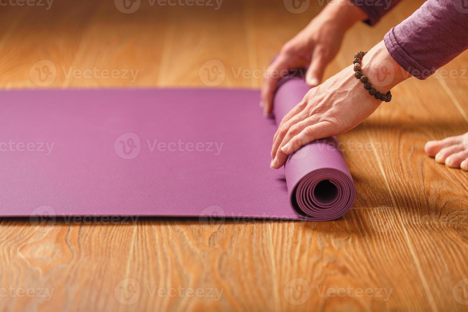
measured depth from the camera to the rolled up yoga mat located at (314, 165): 1.44 metres.
